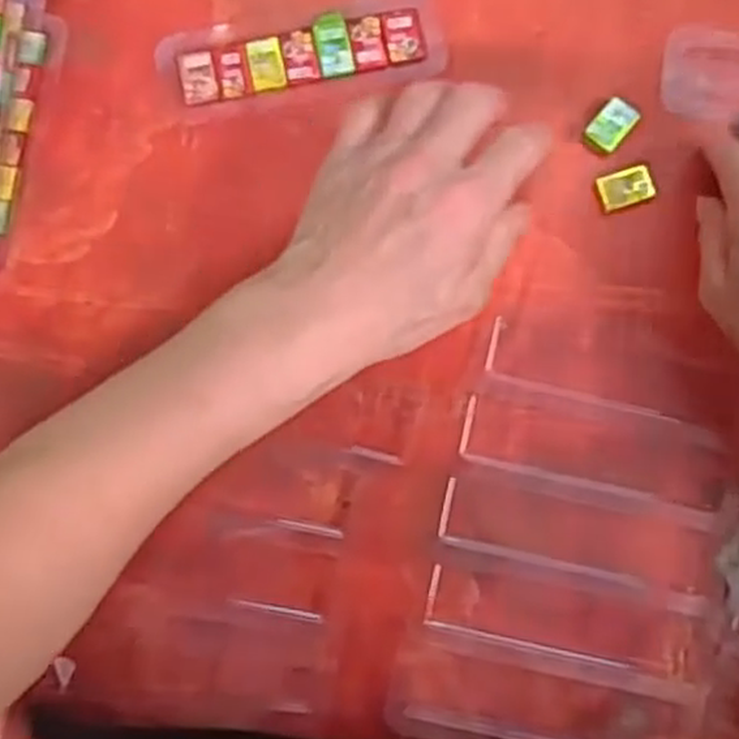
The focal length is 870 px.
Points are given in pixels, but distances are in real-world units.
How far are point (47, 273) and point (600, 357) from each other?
27.0 centimetres

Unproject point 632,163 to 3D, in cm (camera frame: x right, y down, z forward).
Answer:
(13.1, -10.2, 41.5)

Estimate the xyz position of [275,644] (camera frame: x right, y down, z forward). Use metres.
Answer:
(-0.041, 0.124, 0.410)

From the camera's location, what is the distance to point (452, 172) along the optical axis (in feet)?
1.076

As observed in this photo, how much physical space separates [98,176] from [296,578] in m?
0.215

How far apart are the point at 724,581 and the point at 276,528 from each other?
0.210m

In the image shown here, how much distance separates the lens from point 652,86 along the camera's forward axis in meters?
0.416

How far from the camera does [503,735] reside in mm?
403

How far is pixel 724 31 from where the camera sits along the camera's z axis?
41.9 centimetres

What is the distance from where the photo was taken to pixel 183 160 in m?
0.425

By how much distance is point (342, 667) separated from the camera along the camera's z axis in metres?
0.399

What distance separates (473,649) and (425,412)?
109 millimetres

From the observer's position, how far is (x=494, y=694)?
0.402 m

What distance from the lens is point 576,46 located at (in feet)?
1.386

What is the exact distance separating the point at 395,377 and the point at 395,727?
0.514ft

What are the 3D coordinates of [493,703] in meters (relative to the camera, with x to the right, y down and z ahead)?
(0.058, 0.150, 0.402)

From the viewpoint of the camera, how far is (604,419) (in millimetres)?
414

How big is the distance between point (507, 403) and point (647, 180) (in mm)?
129
